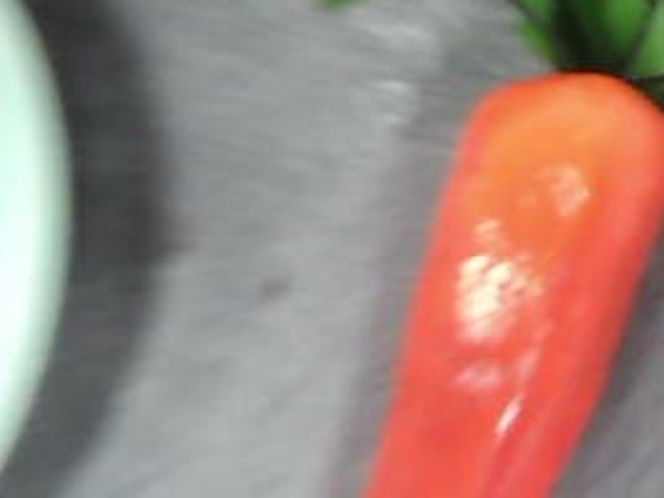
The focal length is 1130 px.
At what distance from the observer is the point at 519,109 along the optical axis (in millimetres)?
195

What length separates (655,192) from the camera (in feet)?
0.627

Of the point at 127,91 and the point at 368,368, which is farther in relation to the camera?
the point at 127,91

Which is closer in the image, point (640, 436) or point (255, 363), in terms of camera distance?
point (640, 436)

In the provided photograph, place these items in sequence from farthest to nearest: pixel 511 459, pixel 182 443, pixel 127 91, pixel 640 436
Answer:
pixel 127 91, pixel 182 443, pixel 640 436, pixel 511 459

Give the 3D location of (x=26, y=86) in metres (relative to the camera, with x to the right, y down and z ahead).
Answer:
(-0.061, -0.032, 0.230)

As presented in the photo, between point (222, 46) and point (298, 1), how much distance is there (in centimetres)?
1.9

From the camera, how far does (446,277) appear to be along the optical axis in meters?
0.195

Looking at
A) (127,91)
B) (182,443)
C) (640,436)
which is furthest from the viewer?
(127,91)

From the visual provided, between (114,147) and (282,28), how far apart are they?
4.5 cm

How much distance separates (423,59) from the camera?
239mm

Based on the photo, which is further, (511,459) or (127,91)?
(127,91)

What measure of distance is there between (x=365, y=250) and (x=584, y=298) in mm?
57

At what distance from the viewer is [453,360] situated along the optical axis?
191mm

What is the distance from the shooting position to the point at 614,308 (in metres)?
0.193

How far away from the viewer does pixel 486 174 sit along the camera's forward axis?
19.5 centimetres

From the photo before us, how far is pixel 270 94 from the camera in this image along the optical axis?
0.803 feet

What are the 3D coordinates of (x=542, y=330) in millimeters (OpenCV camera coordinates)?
(35, 14, 187)

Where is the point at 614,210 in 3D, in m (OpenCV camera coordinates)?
(0.047, -0.006, 0.188)

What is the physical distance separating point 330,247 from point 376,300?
0.015 m

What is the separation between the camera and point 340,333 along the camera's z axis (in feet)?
0.750

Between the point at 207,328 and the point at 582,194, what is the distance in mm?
86

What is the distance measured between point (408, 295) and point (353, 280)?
0.039 ft
